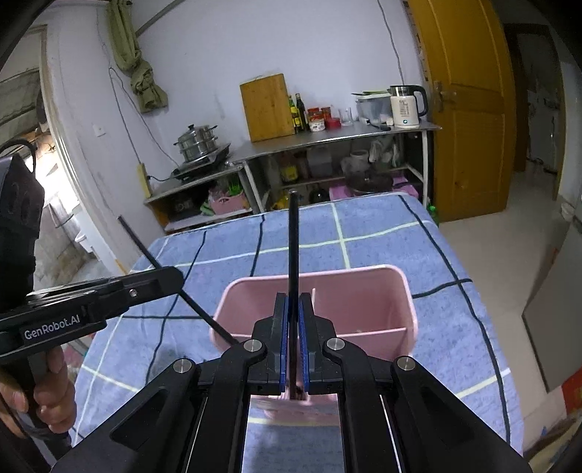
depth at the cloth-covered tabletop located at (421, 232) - 37 cm
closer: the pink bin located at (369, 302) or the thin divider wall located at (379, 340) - The thin divider wall
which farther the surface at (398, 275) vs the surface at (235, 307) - The surface at (235, 307)
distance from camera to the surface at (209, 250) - 51 cm
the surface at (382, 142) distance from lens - 129 cm
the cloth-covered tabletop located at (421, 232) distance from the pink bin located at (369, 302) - 26 cm
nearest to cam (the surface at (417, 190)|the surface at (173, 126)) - The surface at (417, 190)
